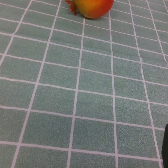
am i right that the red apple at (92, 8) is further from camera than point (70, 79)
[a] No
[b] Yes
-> [b] Yes
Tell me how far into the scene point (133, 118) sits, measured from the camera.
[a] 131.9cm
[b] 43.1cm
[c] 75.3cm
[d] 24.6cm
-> [d] 24.6cm
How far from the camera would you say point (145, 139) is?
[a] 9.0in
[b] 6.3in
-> [a] 9.0in
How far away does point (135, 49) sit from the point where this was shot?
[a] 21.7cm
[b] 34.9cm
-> [b] 34.9cm
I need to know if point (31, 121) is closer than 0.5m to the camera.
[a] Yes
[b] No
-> [a] Yes
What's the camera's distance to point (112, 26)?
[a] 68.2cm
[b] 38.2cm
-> [b] 38.2cm
